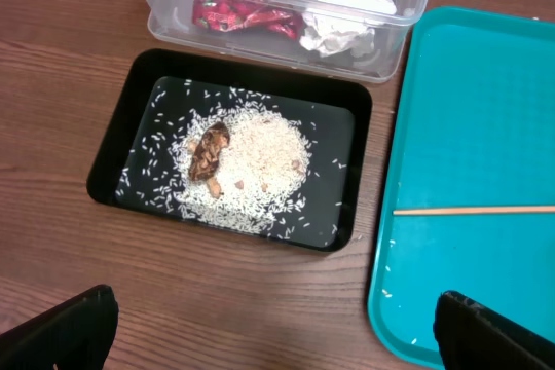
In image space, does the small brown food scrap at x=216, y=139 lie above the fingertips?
Yes.
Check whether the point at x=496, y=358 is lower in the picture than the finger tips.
Yes.
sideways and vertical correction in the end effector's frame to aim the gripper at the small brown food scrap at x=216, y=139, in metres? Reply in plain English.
It's 0.067 m left and 0.043 m down.
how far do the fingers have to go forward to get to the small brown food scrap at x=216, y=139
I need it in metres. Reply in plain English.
0.282 m in the pointing direction.
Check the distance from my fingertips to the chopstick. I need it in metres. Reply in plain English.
That's about 0.363 m.
